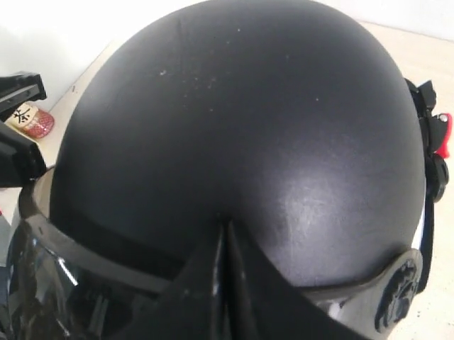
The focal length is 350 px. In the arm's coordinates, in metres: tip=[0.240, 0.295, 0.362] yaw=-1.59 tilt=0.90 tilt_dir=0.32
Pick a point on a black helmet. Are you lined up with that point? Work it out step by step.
Black helmet: pixel (243, 183)
Where the gripper would land if lowered vertically: (338, 316)
Gap right in the picture ≈ 0.009 m, after correcting for the viewing angle (in raw pixels, the point is left of the landing spot)
Gap up in the picture ≈ 0.020 m
Picture right, in the arm's axes = (cos(yaw), sin(yaw)) = (cos(-1.59), sin(-1.59)) = (-0.019, -1.000)
Picture up, in the arm's axes = (-sin(yaw), cos(yaw)) = (1.000, -0.019)
Move = gap right × picture right + gap up × picture up = 0.009 × (-0.019, -1.000) + 0.020 × (1.000, -0.019) = (0.020, -0.009) m
Target = tip + move = (0.240, 0.295) + (0.020, -0.009) = (0.260, 0.286) m
Length of the move = √(0.020² + (-0.009)²) = 0.022 m
Lined up (within 0.02 m)? 0.022 ≥ 0.02, so no
